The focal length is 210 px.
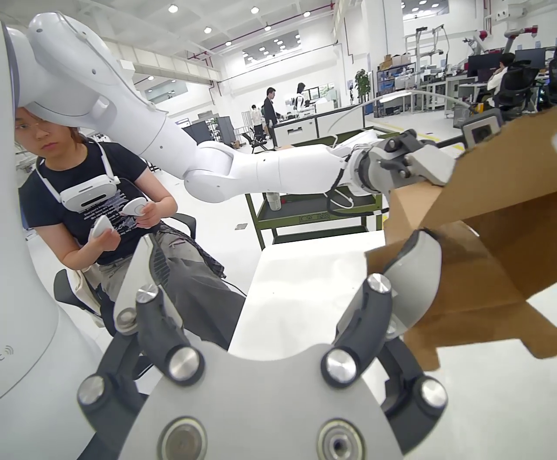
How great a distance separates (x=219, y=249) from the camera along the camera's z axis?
1.848m

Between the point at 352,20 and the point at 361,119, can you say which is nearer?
the point at 361,119

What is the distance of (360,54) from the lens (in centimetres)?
500.7

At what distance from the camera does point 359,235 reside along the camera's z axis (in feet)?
1.857

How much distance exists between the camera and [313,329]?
0.379 metres

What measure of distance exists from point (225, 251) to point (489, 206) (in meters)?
1.790

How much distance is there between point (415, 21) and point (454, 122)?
3.293 m

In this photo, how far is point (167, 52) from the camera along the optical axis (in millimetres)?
5253

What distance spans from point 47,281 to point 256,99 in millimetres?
5734

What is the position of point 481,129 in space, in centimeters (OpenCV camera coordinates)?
(22.5, -9.9, 19.7)

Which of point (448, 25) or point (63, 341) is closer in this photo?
point (63, 341)

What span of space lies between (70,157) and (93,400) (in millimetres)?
815

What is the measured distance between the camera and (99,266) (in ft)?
2.625

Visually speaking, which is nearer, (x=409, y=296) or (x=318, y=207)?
(x=409, y=296)

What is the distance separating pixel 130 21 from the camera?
13.246ft

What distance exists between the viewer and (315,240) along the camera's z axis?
0.612m

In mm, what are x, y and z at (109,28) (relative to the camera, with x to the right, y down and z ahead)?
(-3244, -4005, 3894)
